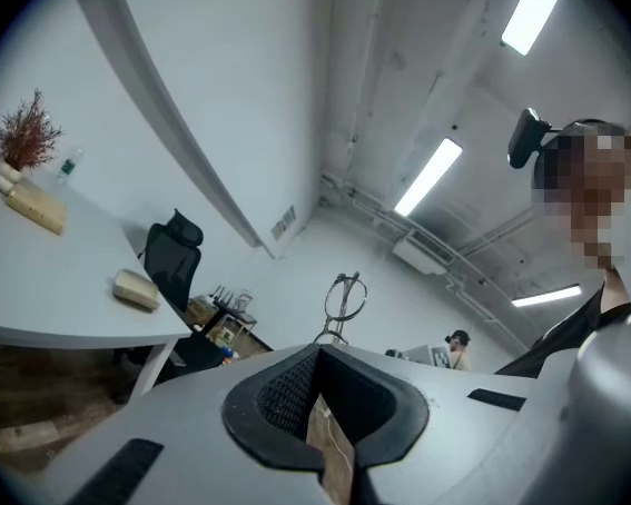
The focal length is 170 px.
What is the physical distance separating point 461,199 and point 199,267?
3.468 m

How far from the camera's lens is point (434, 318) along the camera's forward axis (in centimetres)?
274.5

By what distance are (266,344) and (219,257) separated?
1703 millimetres

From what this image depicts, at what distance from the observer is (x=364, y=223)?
3.447 meters

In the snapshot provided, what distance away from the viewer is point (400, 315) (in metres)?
2.792

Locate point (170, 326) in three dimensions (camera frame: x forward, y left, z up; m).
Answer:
(0.428, 0.485, -0.241)

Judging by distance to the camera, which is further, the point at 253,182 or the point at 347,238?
the point at 347,238

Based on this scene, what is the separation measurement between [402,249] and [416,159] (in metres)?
1.593

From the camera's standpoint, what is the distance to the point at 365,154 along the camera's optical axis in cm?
219.3

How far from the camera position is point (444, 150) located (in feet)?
3.884

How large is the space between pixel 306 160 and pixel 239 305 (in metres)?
2.306

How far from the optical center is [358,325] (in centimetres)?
273.6

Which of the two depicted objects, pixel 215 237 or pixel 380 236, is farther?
pixel 380 236

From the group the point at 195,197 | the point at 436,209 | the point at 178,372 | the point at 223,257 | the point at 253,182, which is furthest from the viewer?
the point at 436,209

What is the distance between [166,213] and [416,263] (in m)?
3.631

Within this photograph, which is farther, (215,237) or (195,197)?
(215,237)

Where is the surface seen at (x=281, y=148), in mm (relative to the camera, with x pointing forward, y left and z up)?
(1613, 359, 1100)

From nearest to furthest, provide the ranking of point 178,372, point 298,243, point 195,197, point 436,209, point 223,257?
point 178,372 < point 195,197 < point 223,257 < point 436,209 < point 298,243

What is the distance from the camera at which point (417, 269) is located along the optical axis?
3019mm

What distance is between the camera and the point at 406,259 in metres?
3.025

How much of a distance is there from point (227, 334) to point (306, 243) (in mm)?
2138

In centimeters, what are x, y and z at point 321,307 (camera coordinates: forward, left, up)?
(284.8, -9.9, -96.6)

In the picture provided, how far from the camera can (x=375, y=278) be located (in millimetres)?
3046
